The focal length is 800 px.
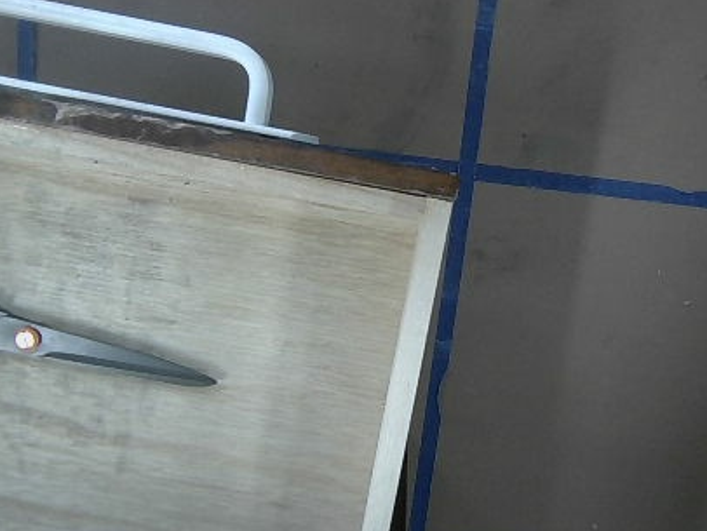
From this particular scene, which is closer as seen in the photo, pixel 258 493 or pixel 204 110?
pixel 258 493

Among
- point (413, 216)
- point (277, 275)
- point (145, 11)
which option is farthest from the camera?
point (145, 11)

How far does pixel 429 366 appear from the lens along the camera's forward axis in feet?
1.575

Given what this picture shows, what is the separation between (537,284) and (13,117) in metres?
0.286

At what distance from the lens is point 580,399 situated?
47.7cm

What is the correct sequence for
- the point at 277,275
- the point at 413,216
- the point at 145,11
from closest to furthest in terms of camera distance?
the point at 413,216 → the point at 277,275 → the point at 145,11

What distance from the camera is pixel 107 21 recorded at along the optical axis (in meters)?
0.309

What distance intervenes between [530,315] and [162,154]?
256mm

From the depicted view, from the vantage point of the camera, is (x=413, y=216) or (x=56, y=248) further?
(x=56, y=248)

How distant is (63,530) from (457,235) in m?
0.246

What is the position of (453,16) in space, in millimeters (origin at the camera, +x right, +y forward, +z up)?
(54, 430, 134)

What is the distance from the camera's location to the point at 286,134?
29.8cm

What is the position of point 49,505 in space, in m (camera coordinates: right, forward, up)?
(-0.134, 0.373, -0.106)

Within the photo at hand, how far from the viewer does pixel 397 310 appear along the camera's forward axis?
35.3cm

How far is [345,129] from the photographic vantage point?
1.478 ft

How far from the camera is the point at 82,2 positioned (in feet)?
1.470

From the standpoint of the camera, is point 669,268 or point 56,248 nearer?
point 56,248

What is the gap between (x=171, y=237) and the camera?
1.159 feet

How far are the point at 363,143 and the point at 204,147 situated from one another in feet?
0.595

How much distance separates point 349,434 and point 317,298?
0.063 m

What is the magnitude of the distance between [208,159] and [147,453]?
0.150 metres

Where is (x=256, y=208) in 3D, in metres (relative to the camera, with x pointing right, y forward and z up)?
(-0.041, 0.349, 0.024)

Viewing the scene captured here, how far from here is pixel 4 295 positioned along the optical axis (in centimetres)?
36.2
